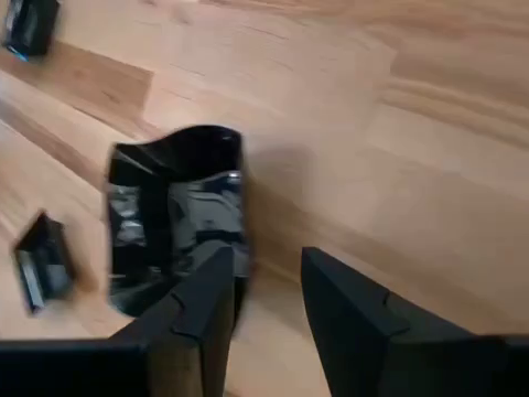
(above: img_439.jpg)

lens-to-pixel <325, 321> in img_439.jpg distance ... 8.5 centimeters
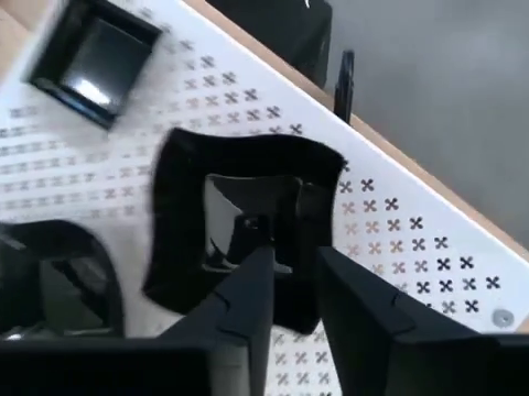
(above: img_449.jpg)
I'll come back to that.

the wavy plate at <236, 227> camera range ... 16.4 centimeters
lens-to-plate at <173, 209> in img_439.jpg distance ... 18.1 centimeters
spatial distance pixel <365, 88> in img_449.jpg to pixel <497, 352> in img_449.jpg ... 120.3 centimeters
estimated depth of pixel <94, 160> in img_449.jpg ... 20.8 centimeters
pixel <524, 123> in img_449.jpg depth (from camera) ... 107.4 centimeters
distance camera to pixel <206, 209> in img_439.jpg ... 16.8 centimeters
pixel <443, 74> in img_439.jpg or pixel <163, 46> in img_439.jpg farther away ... pixel <163, 46> in img_439.jpg
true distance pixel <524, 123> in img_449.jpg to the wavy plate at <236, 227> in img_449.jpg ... 123.6 centimeters
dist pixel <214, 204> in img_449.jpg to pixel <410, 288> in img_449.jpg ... 11.0 centimeters
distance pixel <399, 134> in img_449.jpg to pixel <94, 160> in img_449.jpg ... 107.1 centimeters
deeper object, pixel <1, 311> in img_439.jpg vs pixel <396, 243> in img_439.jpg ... pixel <1, 311> in img_439.jpg
